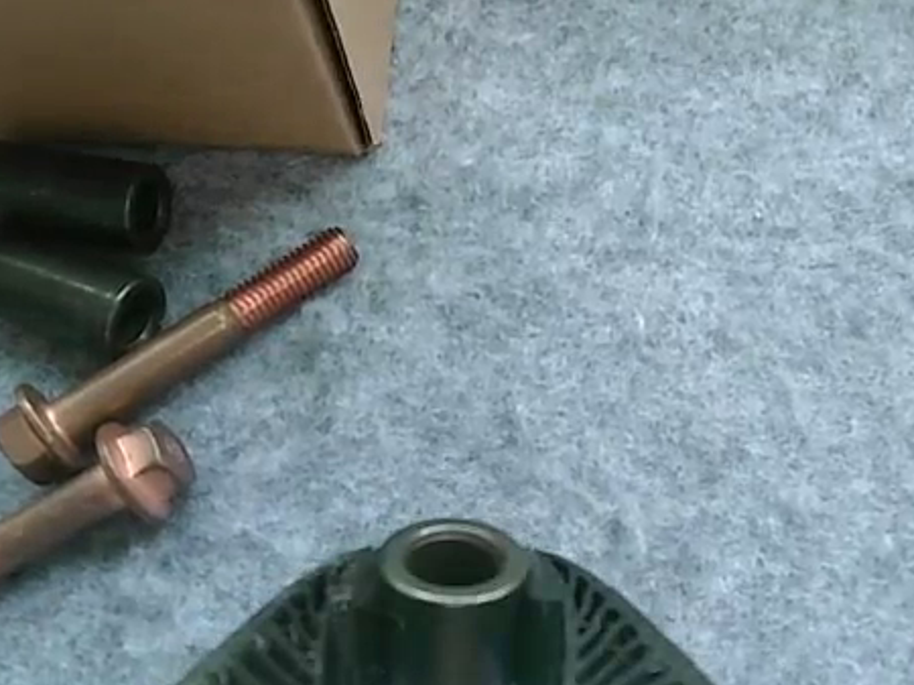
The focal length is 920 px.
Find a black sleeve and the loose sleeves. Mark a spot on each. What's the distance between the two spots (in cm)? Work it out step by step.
Black sleeve: at (445, 667), depth ≈ 10.7 cm
Loose sleeves: at (72, 194), depth ≈ 18.2 cm
Gap in the image plane ≈ 10.6 cm
Depth gap = 18.2 − 10.7 = 7.5 cm
Total distance = √(gap in the image plane² + depth gap²) = √(10.6² + 7.5²) = 13.0 cm
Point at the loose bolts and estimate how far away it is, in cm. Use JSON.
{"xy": [177, 354], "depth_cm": 17.6}
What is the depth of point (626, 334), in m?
0.185
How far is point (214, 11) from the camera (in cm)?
15.0
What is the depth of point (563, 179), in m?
0.195
